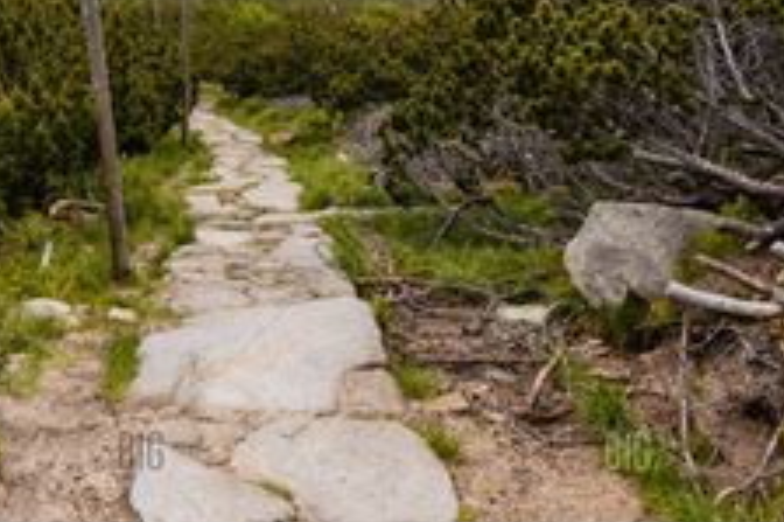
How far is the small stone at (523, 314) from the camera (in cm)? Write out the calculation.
Endpoints: (494, 314), (550, 314)
Real span ≈ 32.3 cm
Apparent span = 550 - 494 = 56 px
Focal length ≈ 1130 px
Distance from the camera = focal length × real span / apparent span = 1130 × 32.3 / 56 = 651.8 cm
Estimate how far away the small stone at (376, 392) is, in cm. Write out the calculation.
Endpoints: (339, 400), (406, 400)
Real span ≈ 31.3 cm
Apparent span = 406 - 339 = 67 px
Distance from the camera = focal length × real span / apparent span = 1130 × 31.3 / 67 = 527.9 cm
